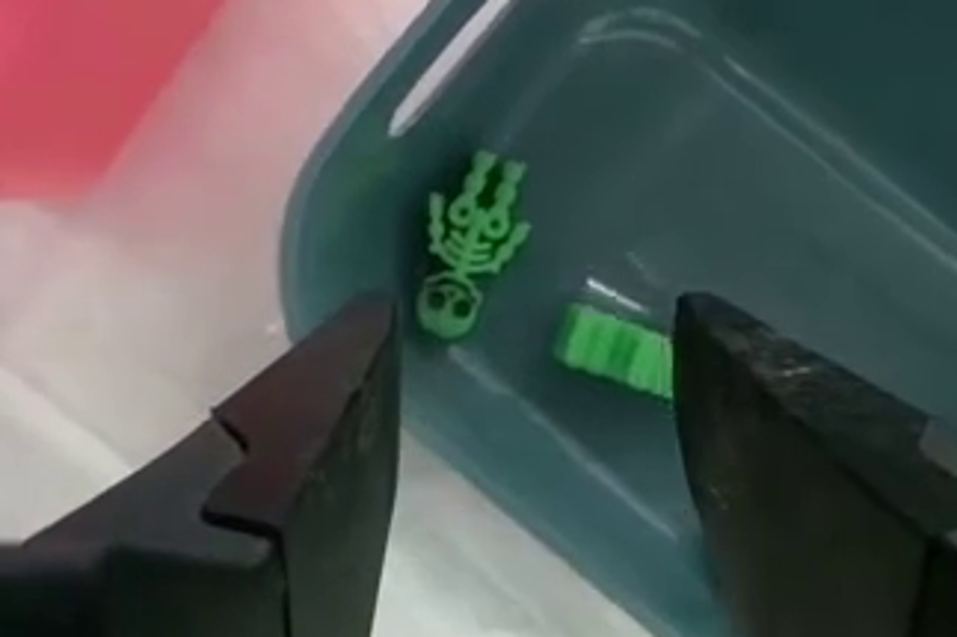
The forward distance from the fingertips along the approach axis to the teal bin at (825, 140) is 3 inches.
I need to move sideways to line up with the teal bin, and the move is 2 inches to the right.
